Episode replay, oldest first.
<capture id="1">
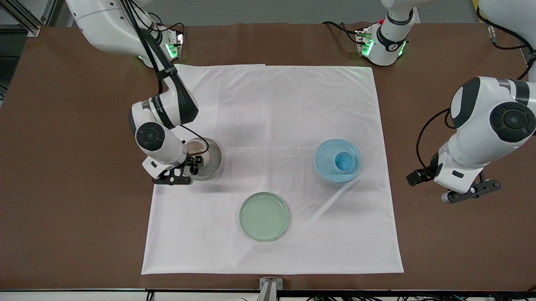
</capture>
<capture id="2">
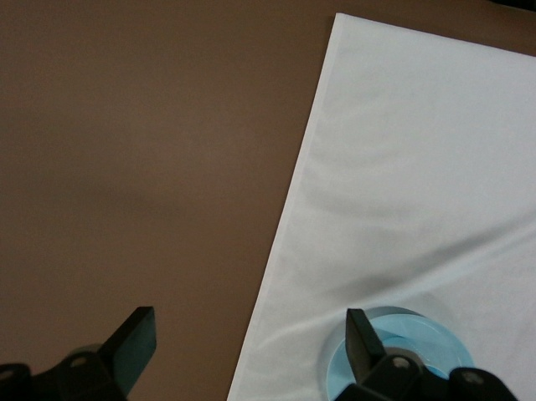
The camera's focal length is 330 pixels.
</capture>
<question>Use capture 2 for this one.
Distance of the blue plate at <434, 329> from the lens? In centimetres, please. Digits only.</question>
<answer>41.3</answer>
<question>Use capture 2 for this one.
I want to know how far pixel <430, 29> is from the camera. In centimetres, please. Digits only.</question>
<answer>38.7</answer>
